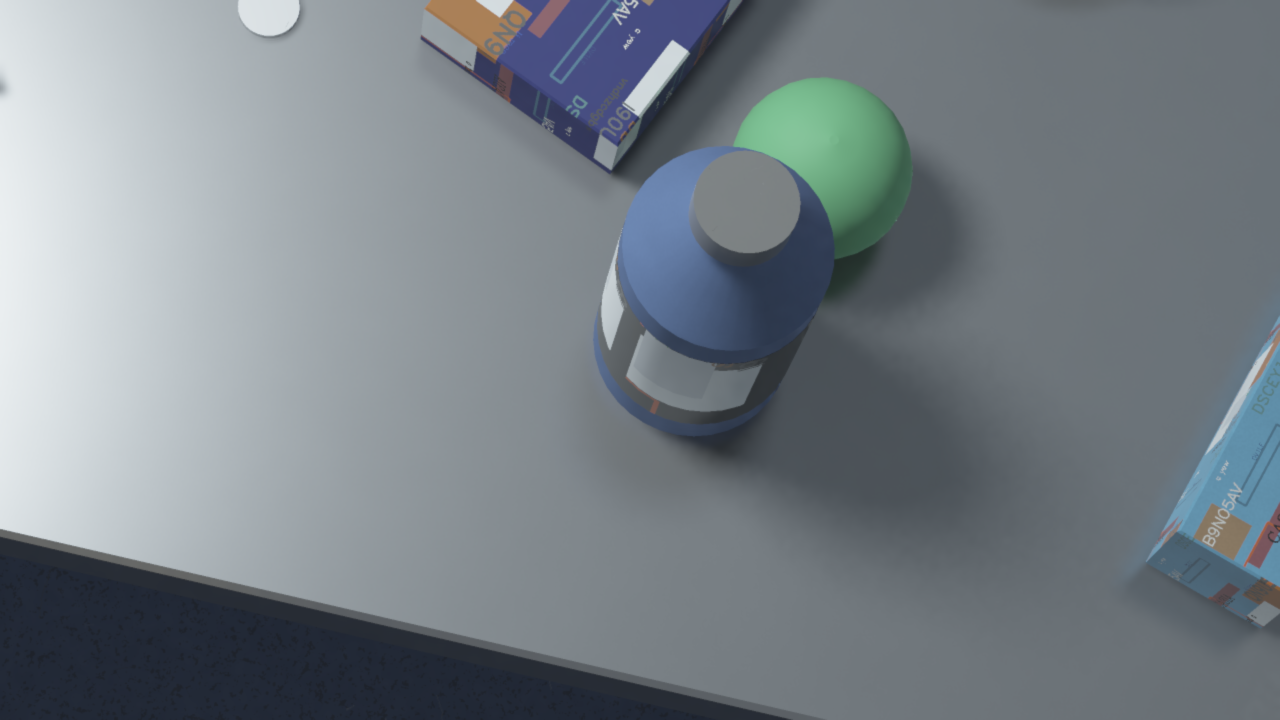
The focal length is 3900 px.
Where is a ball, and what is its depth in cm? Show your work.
Pixel: (837, 153)
Edge pixels: (778, 90), (895, 220)
Size in pixels = √((895 − 778)² + (220 − 90)²) = 175 px
Real size ≈ 5.4 cm
Distance = focal length × real size ÷ size in pixels = 3900 × 5.4 ÷ 175 = 120.3 cm
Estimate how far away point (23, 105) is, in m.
1.224
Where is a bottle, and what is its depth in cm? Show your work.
Pixel: (711, 289)
Edge pixels: (616, 248), (804, 333)
Size in pixels = √((804 − 616)² + (333 − 248)²) = 206 px
Real size ≈ 6.0 cm
Distance = focal length × real size ÷ size in pixels = 3900 × 6.0 ÷ 206 = 113.6 cm
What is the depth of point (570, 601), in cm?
119.9
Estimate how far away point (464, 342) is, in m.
1.217
